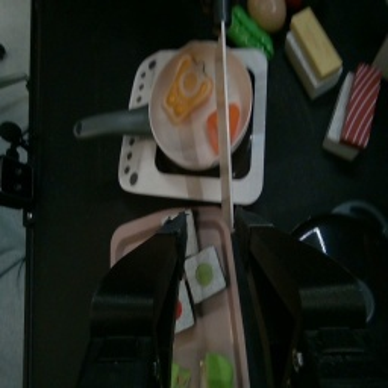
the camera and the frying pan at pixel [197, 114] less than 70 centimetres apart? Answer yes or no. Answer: yes
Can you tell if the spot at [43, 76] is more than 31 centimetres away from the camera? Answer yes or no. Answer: yes
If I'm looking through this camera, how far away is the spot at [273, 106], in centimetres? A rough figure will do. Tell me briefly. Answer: Estimated at 32 centimetres.
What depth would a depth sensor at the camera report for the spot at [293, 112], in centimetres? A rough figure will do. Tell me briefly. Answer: Its depth is about 31 centimetres.
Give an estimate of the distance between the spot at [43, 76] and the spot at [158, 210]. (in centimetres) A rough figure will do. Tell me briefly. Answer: approx 28 centimetres
